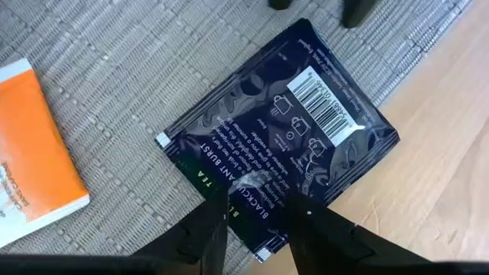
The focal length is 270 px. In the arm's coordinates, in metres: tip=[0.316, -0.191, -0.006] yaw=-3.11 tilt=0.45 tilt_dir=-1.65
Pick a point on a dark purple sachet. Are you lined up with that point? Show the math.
Dark purple sachet: pixel (283, 171)
Where the gripper would land: (248, 200)
Error right in the picture ≈ 0.010 m
Error up in the picture ≈ 0.012 m
Picture right, in the arm's axes = (cos(yaw), sin(yaw)) = (cos(-3.11), sin(-3.11)) = (-1.000, -0.032)
Picture up, in the arm's axes = (-sin(yaw), cos(yaw)) = (0.032, -1.000)
Move = error right × picture right + error up × picture up = 0.010 × (-1.000, -0.032) + 0.012 × (0.032, -1.000) = (-0.010, -0.012) m
Target = tip + move = (0.316, -0.191) + (-0.010, -0.012) = (0.306, -0.203) m
Length of the move = √((-0.010)² + (-0.012)²) = 0.016 m
Lined up (within 0.02 m)? 0.016 < 0.02, so yes
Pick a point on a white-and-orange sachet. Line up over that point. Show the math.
White-and-orange sachet: pixel (10, 159)
Where the gripper would land: (248, 200)
Error right in the picture ≈ -0.088 m
Error up in the picture ≈ 0.016 m
Picture right, in the arm's axes = (cos(yaw), sin(yaw)) = (cos(-3.11), sin(-3.11)) = (-1.000, -0.032)
Picture up, in the arm's axes = (-sin(yaw), cos(yaw)) = (0.032, -1.000)
Move = error right × picture right + error up × picture up = -0.088 × (-1.000, -0.032) + 0.016 × (0.032, -1.000) = (0.089, -0.013) m
Target = tip + move = (0.316, -0.191) + (0.089, -0.013) = (0.405, -0.204) m
Length of the move = √(0.089² + (-0.013)²) = 0.090 m
Already lined up (within 0.02 m)? 0.090 ≥ 0.02, so no
